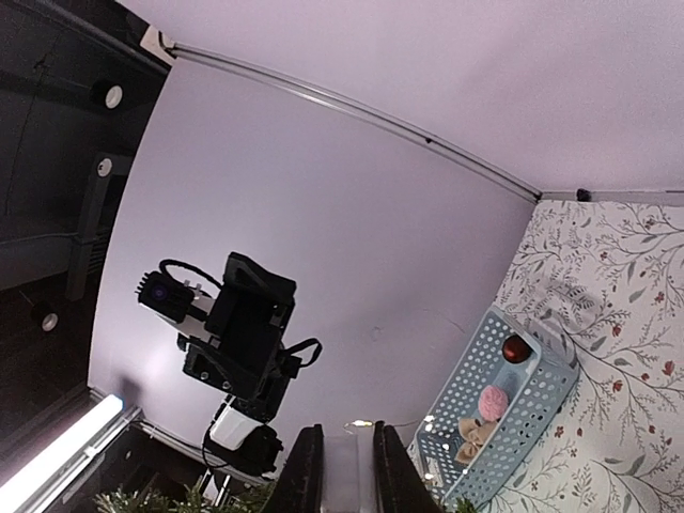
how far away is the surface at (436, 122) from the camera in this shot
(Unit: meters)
0.655 m

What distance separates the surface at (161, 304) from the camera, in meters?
0.308 m

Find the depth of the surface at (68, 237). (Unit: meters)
2.392 m

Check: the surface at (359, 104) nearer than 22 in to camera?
no

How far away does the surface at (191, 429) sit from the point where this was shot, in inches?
36.3 in

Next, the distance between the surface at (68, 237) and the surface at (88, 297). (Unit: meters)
0.883 m

